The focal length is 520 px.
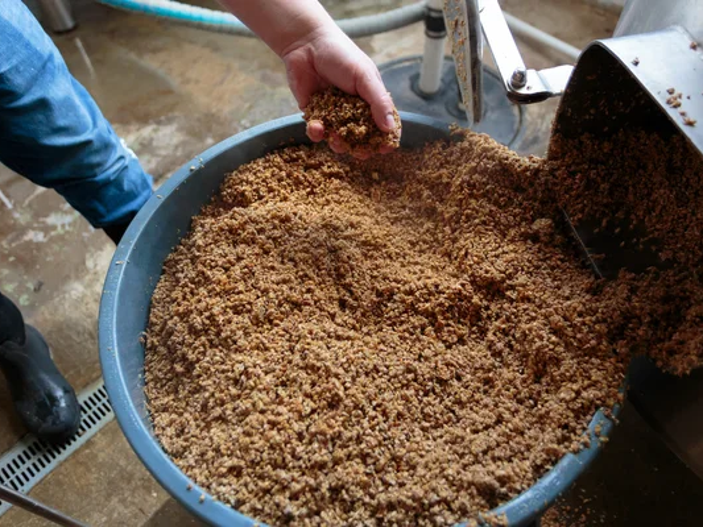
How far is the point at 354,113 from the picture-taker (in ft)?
2.62

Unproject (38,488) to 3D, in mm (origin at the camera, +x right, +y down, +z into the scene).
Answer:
(-622, 448, 1034)

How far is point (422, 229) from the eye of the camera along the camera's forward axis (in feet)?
2.90

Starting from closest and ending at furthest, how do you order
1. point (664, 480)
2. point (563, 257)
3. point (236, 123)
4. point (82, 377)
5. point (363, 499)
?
point (363, 499) → point (563, 257) → point (664, 480) → point (82, 377) → point (236, 123)

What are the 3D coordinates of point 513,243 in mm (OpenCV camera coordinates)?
(247, -31, 803)

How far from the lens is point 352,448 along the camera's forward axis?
646 millimetres

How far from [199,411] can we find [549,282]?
53 centimetres

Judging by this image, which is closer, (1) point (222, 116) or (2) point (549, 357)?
(2) point (549, 357)

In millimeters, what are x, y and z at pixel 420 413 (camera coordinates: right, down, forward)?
(89, 196, 686)

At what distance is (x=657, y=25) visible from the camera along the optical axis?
0.65 meters

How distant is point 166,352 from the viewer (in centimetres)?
78

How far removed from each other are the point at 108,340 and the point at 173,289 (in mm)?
140

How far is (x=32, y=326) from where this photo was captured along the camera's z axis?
1217 mm

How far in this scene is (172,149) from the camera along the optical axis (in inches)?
63.4

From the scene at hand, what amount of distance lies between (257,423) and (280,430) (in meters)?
0.03

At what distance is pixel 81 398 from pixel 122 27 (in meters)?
1.53

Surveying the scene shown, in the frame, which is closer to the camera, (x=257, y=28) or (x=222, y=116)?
(x=257, y=28)

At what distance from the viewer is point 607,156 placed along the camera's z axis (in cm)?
80

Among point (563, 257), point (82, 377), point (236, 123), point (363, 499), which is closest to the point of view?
point (363, 499)

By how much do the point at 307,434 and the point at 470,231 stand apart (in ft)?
1.31

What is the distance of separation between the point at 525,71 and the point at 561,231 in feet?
0.82

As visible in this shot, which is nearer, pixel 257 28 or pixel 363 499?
pixel 363 499

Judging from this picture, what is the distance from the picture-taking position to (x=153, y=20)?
2.05 meters
